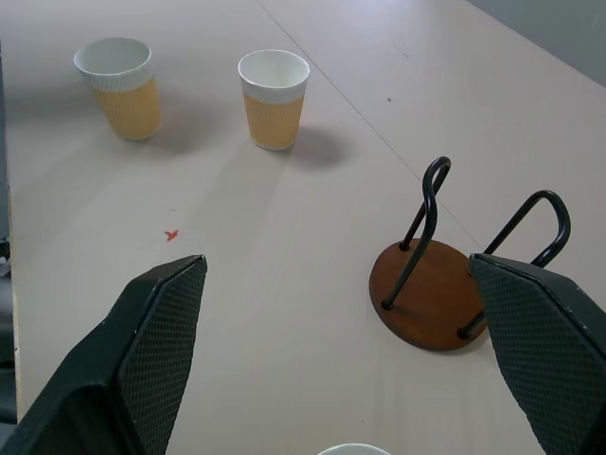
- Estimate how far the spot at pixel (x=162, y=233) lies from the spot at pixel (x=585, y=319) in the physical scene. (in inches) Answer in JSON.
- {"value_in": 13.2}
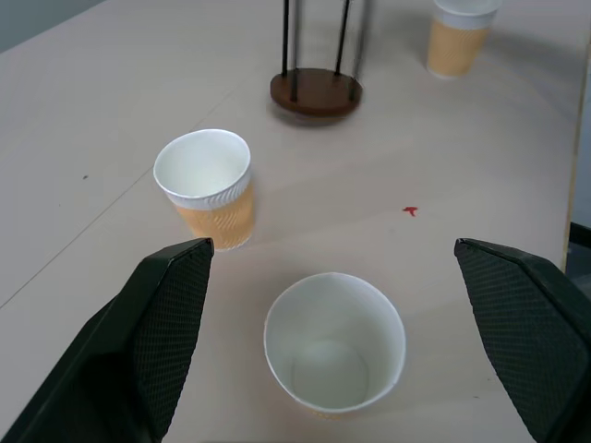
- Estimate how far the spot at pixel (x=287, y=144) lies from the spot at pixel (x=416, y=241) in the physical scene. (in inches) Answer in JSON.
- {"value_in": 7.0}
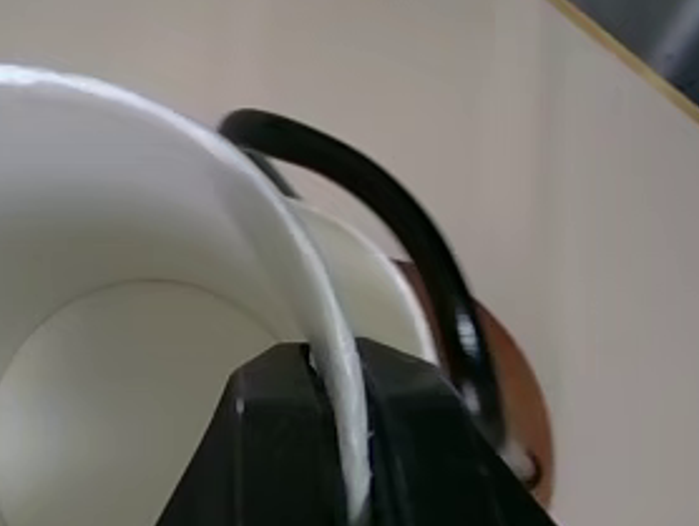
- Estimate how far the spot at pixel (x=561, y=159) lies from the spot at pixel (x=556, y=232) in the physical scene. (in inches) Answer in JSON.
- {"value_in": 0.8}
